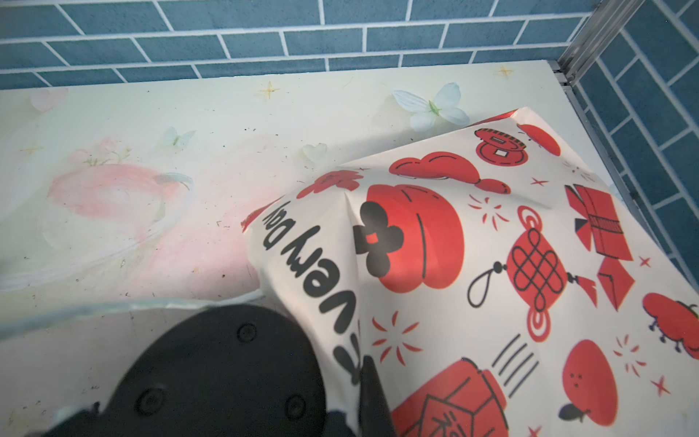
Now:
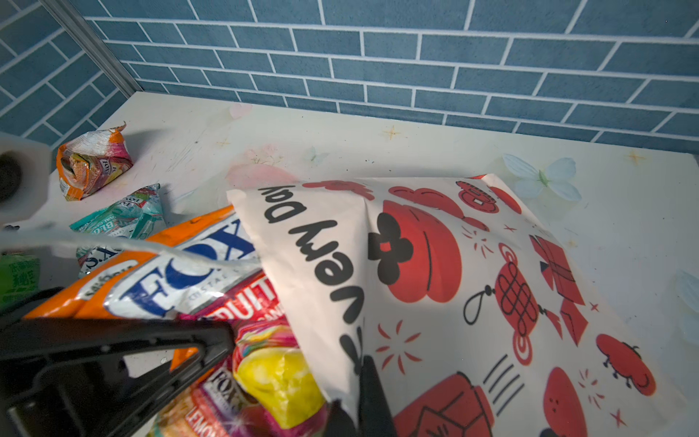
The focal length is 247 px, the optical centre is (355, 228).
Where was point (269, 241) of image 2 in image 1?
moved
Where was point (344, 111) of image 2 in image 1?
[207, 74]
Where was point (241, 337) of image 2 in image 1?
moved
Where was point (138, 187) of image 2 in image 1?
out of view
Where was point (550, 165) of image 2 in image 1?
[438, 94]
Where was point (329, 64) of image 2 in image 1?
[158, 10]
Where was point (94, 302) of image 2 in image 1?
moved
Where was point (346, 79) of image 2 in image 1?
[191, 30]
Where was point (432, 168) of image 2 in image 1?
[323, 122]
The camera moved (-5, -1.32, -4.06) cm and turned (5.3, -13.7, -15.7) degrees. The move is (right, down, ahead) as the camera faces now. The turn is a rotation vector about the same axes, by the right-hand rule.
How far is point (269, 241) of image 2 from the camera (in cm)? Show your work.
In image 1: it moved, so can't triangulate
Estimated depth ≈ 10.0 cm
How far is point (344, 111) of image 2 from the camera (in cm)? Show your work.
In image 1: (207, 74)
Lens distortion: small, but non-square pixels can throw off triangulation
Estimated depth ≈ 50.7 cm
